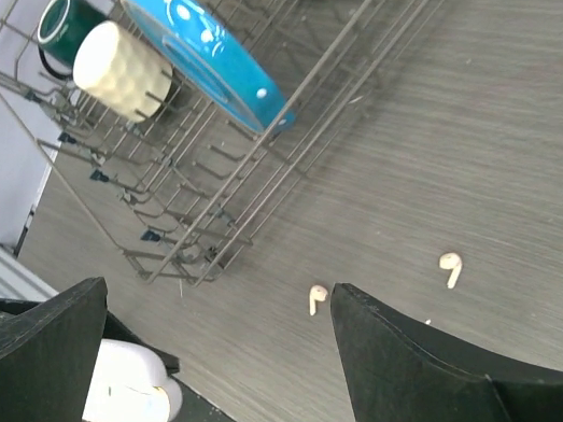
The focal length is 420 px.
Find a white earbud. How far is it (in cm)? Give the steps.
Location: (451, 262)
Opposite edges: (451, 253), (451, 287)
Size in the image = 287 - 253 = 34 px
Actual size ≈ 3.2 cm
Depth = focal length × actual size / size in the image = 420 × 3.2 / 34 = 39.5 cm
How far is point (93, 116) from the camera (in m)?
0.62
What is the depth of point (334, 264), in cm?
43.7
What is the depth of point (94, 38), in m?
0.48
